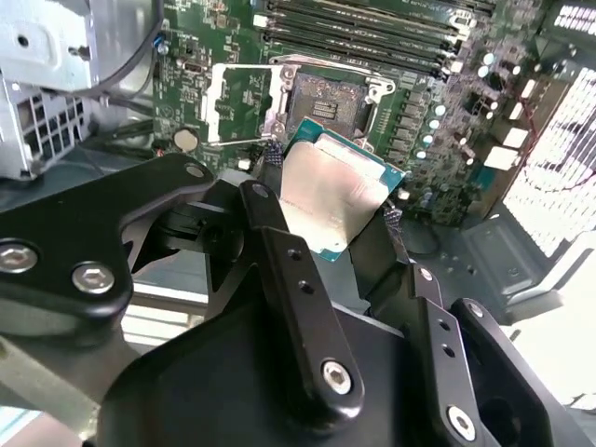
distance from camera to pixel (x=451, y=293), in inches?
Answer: 11.5 inches.
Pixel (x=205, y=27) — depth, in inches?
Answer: 10.9 inches.
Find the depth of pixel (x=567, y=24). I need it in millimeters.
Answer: 244 millimeters.
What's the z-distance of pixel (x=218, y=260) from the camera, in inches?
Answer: 4.3 inches.
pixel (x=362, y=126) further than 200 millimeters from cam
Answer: Yep.
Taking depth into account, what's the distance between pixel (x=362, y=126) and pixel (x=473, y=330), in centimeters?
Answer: 23.9 centimeters.
